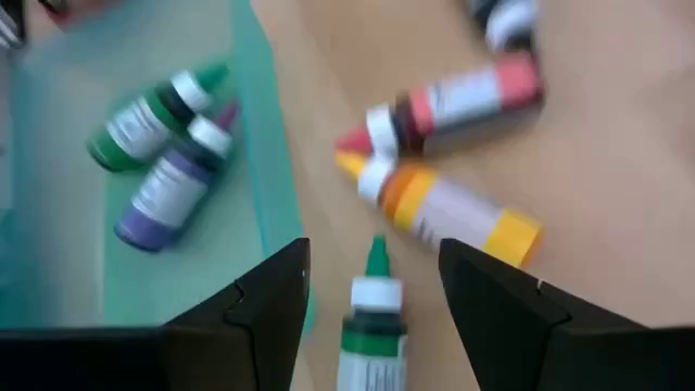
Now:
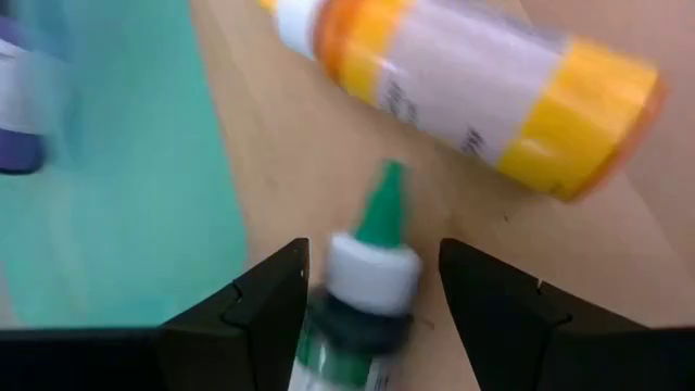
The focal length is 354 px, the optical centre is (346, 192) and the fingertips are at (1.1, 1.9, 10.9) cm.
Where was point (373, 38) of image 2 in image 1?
[416, 196]
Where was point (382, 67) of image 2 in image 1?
[418, 211]
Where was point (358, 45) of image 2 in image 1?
[408, 199]
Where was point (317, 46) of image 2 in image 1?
[380, 200]
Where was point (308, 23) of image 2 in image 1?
[381, 185]
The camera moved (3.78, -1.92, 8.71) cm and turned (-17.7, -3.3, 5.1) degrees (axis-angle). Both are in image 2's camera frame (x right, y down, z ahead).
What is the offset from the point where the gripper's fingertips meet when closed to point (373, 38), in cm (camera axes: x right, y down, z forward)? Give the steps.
In image 1: (416, 196)
Lens distortion: small
With the camera's turn undone = (416, 196) rotated by (17.7, 3.3, -5.1) degrees = (437, 75)
Parallax in x = 437 − 373 = 64 px
Pixels from centre = 437 − 346 = 91 px
Depth = (focal length × move right − pixels from centre × move ahead) ÷ parallax = (354 × 3.78 − 91 × 8.71) ÷ 64 = (1338.12 − 792.61) ÷ 64 = 545.51 ÷ 64 = 8.5 cm
Right of the camera = (x − centre x) × depth ÷ focal length = (373 − 346) × 8.5 ÷ 354 = 0.6 cm
Down from the camera = (y − centre y) × depth ÷ focal length = (38 − 192) × 8.5 ÷ 354 = -3.7 cm
Offset = (right, down, depth) − fingertips = (0.6, -3.7, 8.5) − (1.1, 1.9, 10.9) = (-0.5, -5.6, -2.4) cm
Between the fingers? no
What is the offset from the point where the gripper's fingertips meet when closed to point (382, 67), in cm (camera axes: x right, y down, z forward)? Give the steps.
In image 1: (418, 211)
Lens distortion: small
With the camera's turn undone = (418, 211) rotated by (17.7, 3.3, -5.1) degrees = (439, 91)
Parallax in x = 439 − 382 = 57 px
Pixels from centre = 439 − 346 = 93 px
Depth = (focal length × move right − pixels from centre × move ahead) ÷ parallax = (354 × 3.78 − 93 × 8.71) ÷ 57 = (1338.12 − 810.03) ÷ 57 = 528.09 ÷ 57 = 9.3 cm
Right of the camera = (x − centre x) × depth ÷ focal length = (382 − 346) × 9.3 ÷ 354 = 0.9 cm
Down from the camera = (y − centre y) × depth ÷ focal length = (67 − 192) × 9.3 ÷ 354 = -3.3 cm
Offset = (right, down, depth) − fingertips = (0.9, -3.3, 9.3) − (1.1, 1.9, 10.9) = (-0.2, -5.2, -1.6) cm
Between the fingers? no
